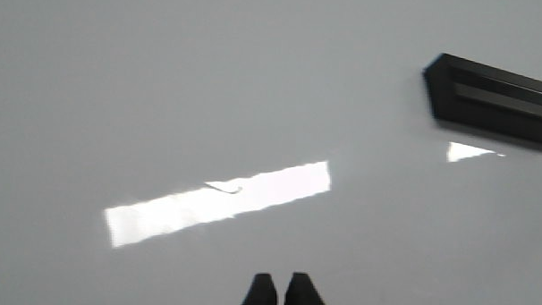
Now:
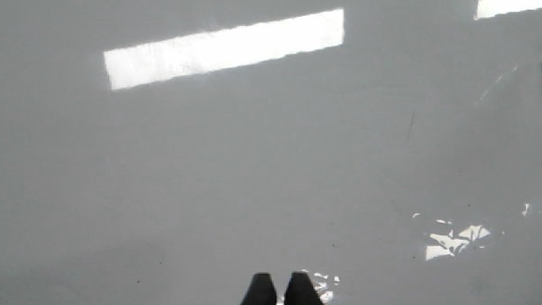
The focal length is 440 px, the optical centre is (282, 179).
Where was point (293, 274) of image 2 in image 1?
on the gripper
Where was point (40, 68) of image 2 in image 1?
[49, 289]
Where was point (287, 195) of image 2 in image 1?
out of view
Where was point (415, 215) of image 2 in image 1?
out of view
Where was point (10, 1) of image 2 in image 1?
[30, 235]
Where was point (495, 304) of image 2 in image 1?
out of view
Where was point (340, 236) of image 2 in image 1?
out of view
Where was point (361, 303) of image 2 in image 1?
out of view
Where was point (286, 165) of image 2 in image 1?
out of view
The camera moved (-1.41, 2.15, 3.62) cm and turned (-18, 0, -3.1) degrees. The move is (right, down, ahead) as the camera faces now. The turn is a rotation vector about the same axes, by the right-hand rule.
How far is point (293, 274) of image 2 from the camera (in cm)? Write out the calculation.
In image 1: it moves with the camera, so can't triangulate
Estimated depth ≈ 10.9 cm
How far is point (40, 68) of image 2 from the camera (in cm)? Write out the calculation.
In image 1: (49, 289)
Lens distortion: small
Corrected for the turn = (49, 289) rotated by (18, 0, 3.1) degrees = (53, 136)
Disparity in y = 136 - 68 = 68 px
Pixels from centre = 136 - 179 = -43 px
Depth = (focal length * move down - pixels from centre * move ahead) / disparity = (440 * 2.15 - (-43) * 3.62) / 68 = (946 - (-155.66)) / 68 = 1101.66 / 68 = 16.2 cm
